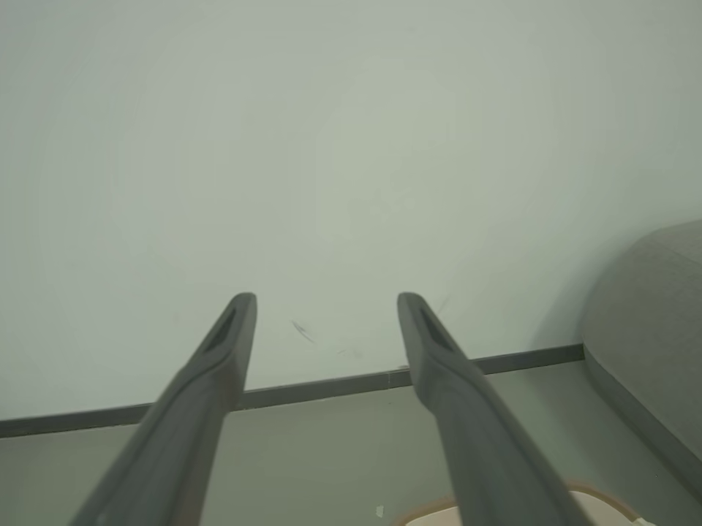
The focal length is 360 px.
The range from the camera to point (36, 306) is 49.9 cm.
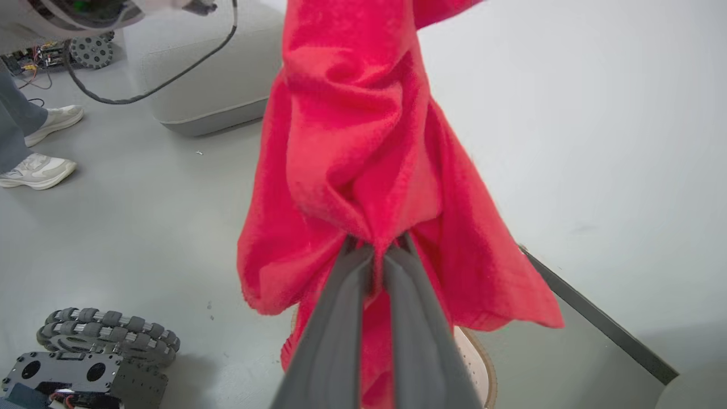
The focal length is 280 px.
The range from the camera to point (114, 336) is 35.3 cm.
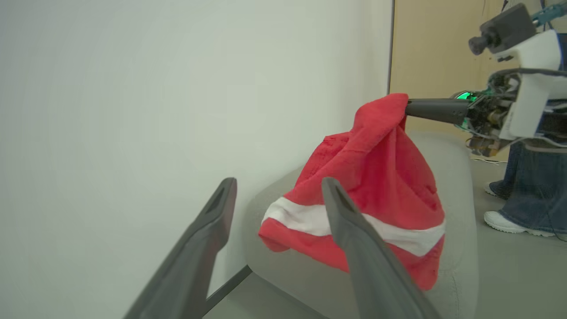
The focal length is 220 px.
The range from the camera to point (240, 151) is 64.0 cm.
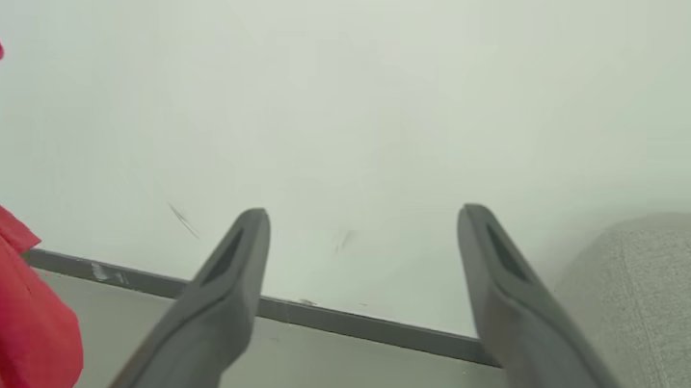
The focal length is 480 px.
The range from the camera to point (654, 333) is 29.9 cm.
